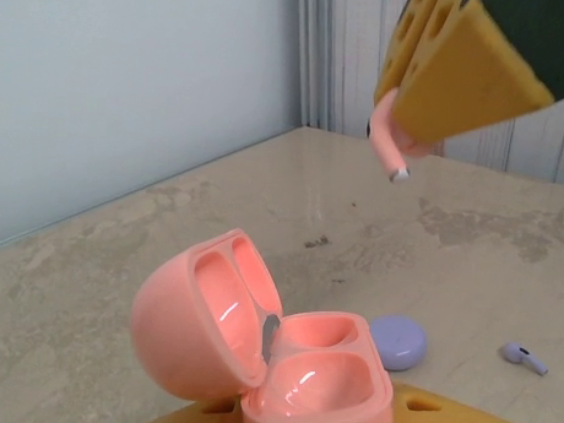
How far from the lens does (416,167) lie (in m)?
0.69

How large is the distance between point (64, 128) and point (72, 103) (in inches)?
1.35

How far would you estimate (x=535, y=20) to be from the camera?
115 mm

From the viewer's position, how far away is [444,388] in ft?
1.07

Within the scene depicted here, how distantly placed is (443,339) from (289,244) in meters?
0.20

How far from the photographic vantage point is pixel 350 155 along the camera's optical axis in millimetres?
746

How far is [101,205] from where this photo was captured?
682mm

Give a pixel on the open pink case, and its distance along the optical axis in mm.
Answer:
[304,412], 64 mm

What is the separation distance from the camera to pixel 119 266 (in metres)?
0.49

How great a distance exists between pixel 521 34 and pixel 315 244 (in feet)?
1.33

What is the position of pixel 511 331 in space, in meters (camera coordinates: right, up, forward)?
(0.189, -0.099, 0.374)

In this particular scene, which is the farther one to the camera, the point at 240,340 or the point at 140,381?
the point at 140,381

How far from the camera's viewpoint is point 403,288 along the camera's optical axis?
433mm

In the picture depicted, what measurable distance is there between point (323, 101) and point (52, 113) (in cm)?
47.2

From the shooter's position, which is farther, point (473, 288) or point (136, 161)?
point (136, 161)

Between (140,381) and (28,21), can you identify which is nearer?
(140,381)

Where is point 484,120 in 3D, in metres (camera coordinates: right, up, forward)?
(0.056, 0.025, 0.129)

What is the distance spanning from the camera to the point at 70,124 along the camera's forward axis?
662 mm
